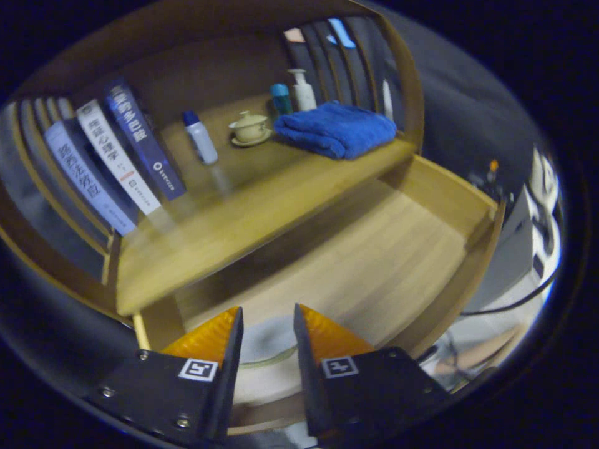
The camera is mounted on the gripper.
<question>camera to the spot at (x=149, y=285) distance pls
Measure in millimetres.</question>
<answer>165 mm</answer>
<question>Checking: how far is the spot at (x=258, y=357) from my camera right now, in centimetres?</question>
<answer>21.3 cm</answer>
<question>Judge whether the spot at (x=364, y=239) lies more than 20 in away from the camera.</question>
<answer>nope</answer>
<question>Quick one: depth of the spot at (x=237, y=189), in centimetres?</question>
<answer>27.3 cm</answer>
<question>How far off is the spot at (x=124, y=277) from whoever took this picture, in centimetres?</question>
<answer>17.4 cm</answer>
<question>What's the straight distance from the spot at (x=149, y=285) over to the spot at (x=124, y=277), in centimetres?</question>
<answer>5.5 cm</answer>
